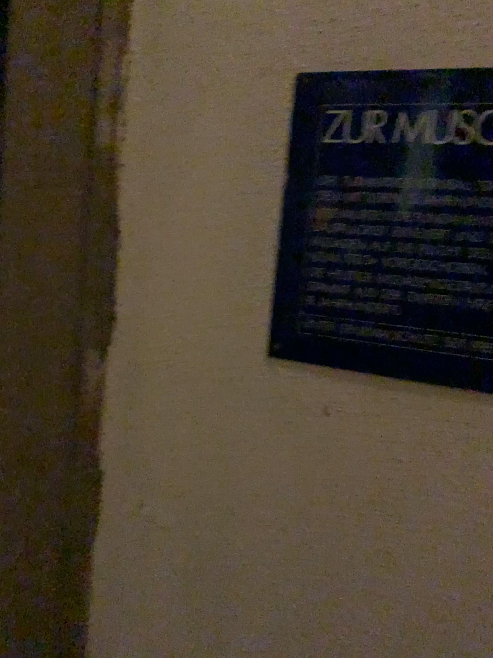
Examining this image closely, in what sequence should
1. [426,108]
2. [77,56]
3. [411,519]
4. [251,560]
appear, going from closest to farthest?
[426,108], [411,519], [251,560], [77,56]

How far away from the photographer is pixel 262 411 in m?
0.57

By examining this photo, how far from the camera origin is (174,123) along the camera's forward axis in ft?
1.93

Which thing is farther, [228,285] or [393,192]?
[228,285]

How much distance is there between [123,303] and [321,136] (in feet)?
0.92

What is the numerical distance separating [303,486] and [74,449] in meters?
0.30

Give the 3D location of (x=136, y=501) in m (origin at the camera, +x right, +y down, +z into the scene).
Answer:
(-0.13, 0.21, 0.65)

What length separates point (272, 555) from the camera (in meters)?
0.58

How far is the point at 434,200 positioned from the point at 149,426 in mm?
386

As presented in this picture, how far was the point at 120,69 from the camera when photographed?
0.61 meters

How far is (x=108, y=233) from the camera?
24.5 inches

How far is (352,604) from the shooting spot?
1.81ft

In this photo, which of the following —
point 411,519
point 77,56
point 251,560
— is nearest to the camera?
point 411,519

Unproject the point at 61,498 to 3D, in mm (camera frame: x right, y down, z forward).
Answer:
(-232, 223, 694)

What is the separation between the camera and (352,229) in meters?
0.52

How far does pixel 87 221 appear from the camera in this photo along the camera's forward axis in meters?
0.65

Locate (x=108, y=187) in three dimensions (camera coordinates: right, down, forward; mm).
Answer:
(-156, -152, 622)

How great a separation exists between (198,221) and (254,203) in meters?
0.07

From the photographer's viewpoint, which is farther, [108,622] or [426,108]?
[108,622]

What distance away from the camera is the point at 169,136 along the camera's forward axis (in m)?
0.59

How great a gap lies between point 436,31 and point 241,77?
0.19 meters

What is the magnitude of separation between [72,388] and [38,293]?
0.13 metres

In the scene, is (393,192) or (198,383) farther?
(198,383)
